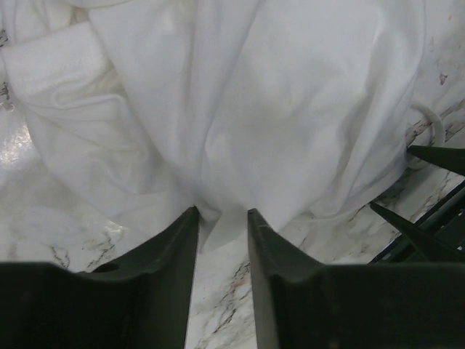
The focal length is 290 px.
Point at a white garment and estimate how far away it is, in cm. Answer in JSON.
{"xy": [270, 105], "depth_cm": 15.4}
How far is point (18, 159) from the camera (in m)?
0.15
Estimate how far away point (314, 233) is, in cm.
23.2
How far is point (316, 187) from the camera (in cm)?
18.6
